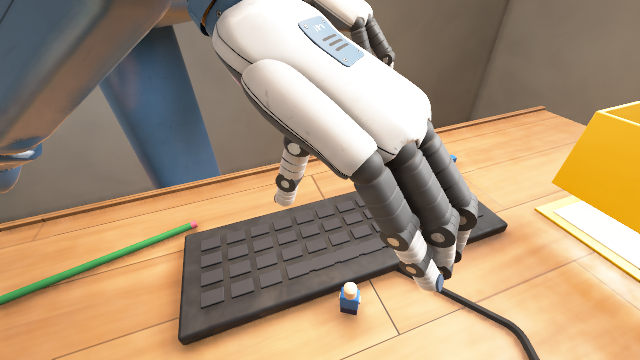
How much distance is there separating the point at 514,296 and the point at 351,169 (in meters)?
0.415

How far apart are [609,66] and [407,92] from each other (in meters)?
2.128

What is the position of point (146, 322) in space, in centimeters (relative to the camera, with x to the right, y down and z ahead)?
(-25.1, 20.6, 38.4)

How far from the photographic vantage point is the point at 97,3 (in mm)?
166

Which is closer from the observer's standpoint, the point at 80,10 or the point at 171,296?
the point at 80,10

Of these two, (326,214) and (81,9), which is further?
(326,214)

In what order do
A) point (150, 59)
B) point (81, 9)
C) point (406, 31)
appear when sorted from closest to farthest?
point (81, 9), point (150, 59), point (406, 31)

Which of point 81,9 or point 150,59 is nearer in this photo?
point 81,9

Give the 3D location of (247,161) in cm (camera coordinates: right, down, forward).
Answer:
(-53.0, -13.5, 194.3)

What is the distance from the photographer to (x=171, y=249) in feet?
1.599

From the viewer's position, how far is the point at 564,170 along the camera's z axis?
1.527 ft

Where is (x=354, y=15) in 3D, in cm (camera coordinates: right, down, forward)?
(5.3, -25.3, 40.9)

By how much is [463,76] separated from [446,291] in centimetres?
225.4

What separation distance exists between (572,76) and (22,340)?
253.1cm

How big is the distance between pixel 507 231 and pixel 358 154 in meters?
0.497

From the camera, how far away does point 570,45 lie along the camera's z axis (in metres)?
1.635

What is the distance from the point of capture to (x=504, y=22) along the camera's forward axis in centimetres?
197.5

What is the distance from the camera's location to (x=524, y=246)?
466 mm

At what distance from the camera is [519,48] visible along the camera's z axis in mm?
1917

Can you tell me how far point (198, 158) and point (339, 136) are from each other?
3.523 feet

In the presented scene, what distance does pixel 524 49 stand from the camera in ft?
6.193

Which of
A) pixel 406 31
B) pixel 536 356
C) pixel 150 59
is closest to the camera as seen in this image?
pixel 536 356

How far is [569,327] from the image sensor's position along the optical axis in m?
0.360
